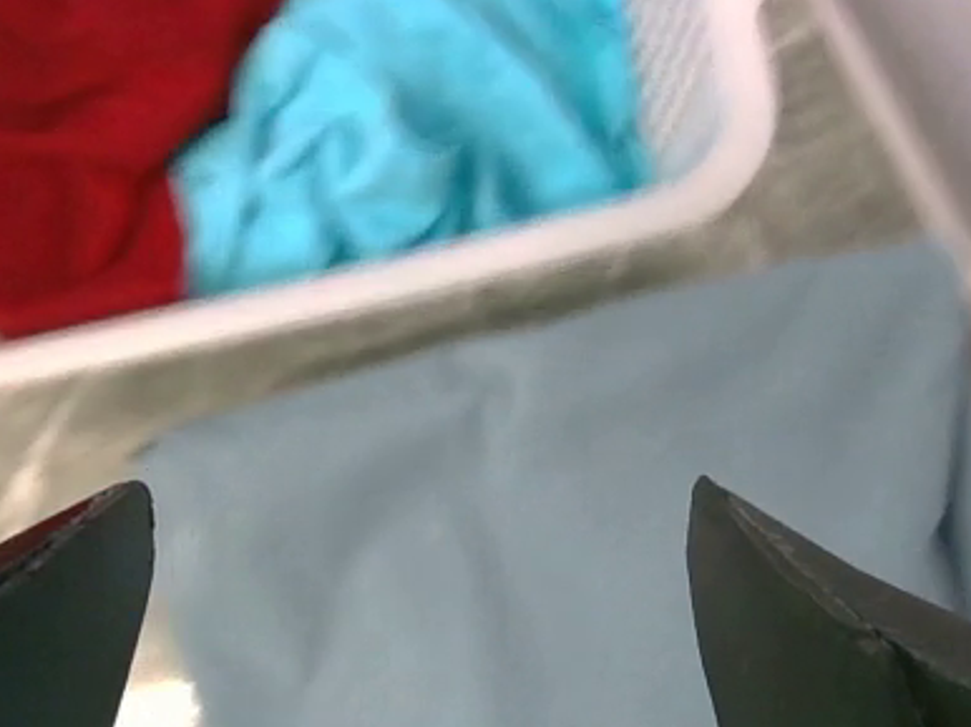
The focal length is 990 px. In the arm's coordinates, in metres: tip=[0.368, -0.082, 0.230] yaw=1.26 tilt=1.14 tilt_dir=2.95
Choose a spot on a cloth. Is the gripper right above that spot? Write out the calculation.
Cloth: at (421, 559)
Spot straight below the gripper: (578, 578)
Error right in the image ≈ -0.050 m
Error up in the image ≈ 0.006 m
Image right, in the arm's axes = (cos(yaw), sin(yaw)) = (cos(1.26), sin(1.26)) = (0.306, 0.952)
Image up, in the arm's axes = (-sin(yaw), cos(yaw)) = (-0.952, 0.306)
Move = error right * image right + error up * image up = -0.050 * (0.306, 0.952) + 0.006 * (-0.952, 0.306) = (-0.021, -0.046) m
New position = tip + move = (0.368, -0.082) + (-0.021, -0.046) = (0.347, -0.128) m
Length of the move = sqrt((-0.021)^2 + (-0.046)^2) = 0.051 m
Lined up (within 0.02 m)? 0.051 >= 0.02, so no
